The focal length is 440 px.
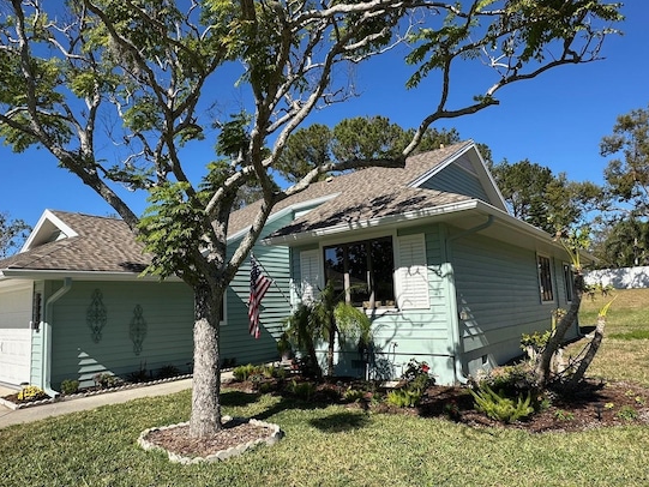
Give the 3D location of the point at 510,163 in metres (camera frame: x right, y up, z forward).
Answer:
(12.75, 5.45, 30.67)

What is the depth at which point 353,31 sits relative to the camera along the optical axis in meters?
5.90

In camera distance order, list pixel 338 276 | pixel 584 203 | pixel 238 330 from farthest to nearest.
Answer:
pixel 584 203
pixel 238 330
pixel 338 276

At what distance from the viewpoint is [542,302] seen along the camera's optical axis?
1442 cm

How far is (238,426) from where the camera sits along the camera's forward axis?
600cm

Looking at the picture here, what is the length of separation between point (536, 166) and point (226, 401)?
2914 centimetres

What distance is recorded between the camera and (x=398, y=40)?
300 inches

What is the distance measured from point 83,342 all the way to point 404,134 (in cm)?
1987

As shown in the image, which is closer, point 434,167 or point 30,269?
point 30,269

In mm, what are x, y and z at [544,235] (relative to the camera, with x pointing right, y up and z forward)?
(5354, 180, 10886)

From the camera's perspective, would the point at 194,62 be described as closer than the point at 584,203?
Yes

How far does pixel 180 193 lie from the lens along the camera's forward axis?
578 cm

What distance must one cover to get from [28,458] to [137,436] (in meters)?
1.30

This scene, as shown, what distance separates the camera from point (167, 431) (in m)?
5.91

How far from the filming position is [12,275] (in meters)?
8.34

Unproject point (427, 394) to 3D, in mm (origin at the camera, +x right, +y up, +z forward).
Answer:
(1850, -2711, 7828)

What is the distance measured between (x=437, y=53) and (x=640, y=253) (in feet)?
170

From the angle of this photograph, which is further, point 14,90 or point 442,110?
point 14,90

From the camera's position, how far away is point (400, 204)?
9192 mm

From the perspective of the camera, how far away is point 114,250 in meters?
11.2

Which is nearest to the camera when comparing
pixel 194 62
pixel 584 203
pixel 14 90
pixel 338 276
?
pixel 194 62

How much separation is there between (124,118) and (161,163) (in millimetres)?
1826

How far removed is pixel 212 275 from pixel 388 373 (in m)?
4.96
